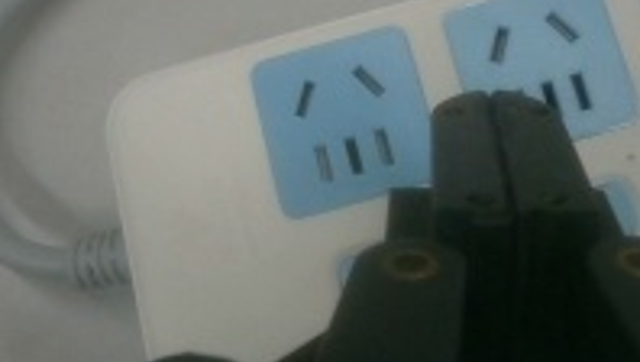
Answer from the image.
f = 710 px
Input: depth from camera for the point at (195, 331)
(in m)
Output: 0.148 m
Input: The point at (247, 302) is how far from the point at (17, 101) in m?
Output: 0.089 m
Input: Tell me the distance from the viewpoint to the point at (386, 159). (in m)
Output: 0.143 m
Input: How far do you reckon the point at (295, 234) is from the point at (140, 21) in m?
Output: 0.079 m
